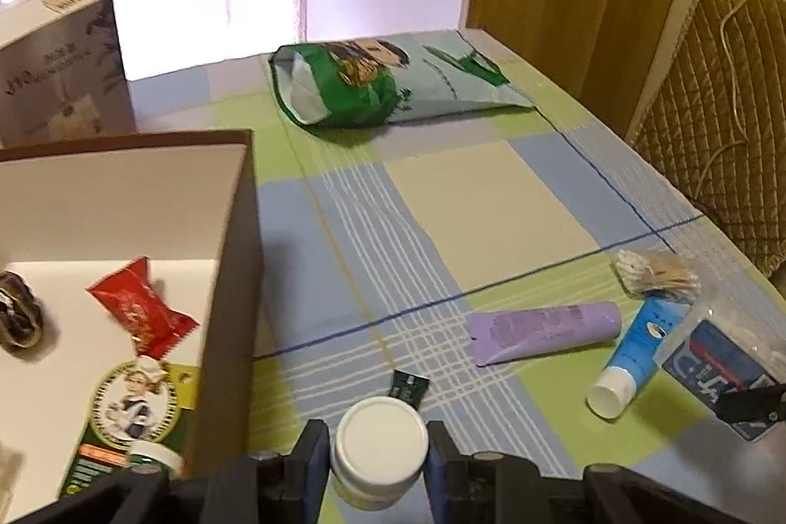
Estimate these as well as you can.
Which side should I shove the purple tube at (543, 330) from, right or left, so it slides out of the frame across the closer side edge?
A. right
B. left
B
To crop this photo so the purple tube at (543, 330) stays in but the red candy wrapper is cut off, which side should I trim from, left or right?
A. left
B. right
A
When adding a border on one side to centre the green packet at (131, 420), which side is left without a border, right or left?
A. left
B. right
B
